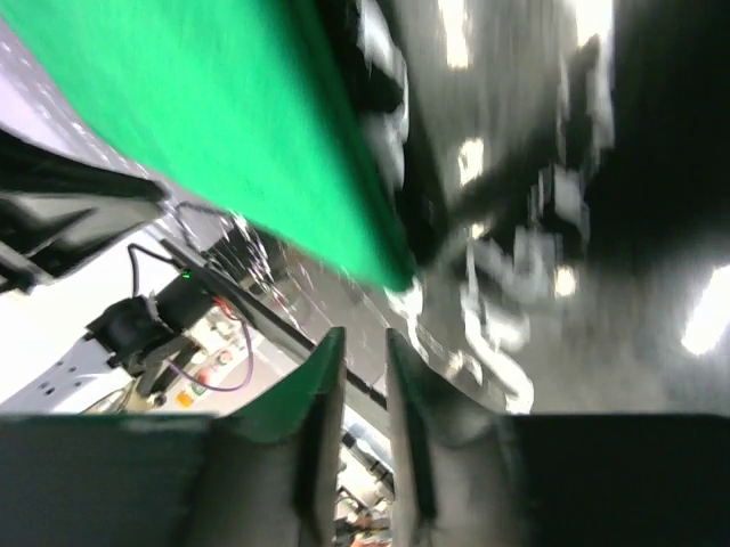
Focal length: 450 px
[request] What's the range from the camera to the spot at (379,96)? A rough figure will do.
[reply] about 95 mm
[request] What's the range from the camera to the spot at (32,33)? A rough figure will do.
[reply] about 206 mm
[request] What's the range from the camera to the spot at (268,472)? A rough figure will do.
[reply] about 47 mm
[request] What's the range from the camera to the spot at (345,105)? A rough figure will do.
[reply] about 98 mm
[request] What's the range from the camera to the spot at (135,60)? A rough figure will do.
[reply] about 145 mm
